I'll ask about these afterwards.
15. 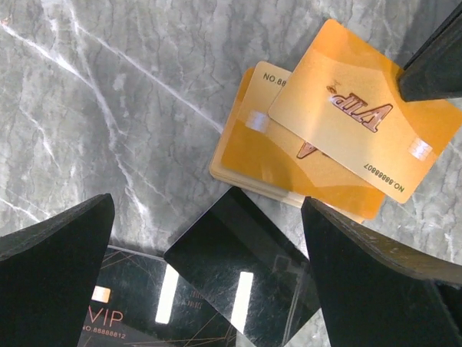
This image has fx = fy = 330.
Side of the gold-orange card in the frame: right.
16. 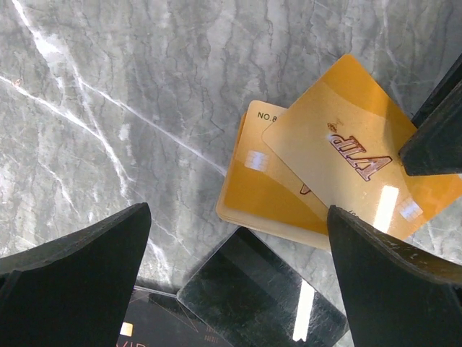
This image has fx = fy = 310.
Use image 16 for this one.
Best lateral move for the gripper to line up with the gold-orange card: right.
